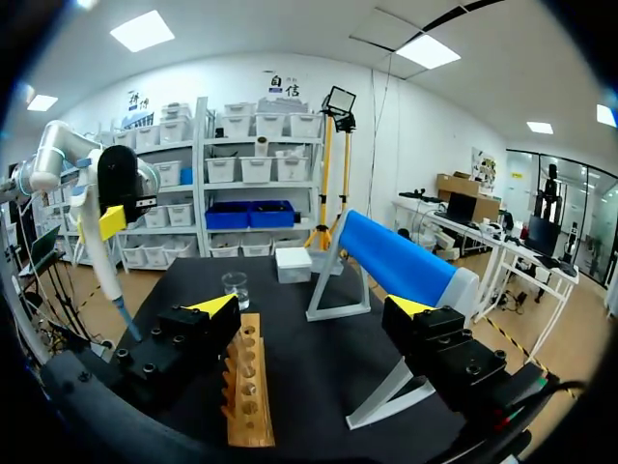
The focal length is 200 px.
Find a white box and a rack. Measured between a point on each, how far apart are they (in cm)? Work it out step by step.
White box: at (292, 264), depth ≈ 60.1 cm
Rack: at (249, 382), depth ≈ 20.4 cm
Offset in the image plane ≈ 9.7 cm
Depth offset = 60.1 - 20.4 = 39.7 cm
Total distance = √(offset in the image plane² + depth offset²) = √(9.7² + 39.7²) = 40.9 cm
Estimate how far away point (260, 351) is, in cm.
27.1
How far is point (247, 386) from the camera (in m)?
0.20
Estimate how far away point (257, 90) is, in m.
1.96
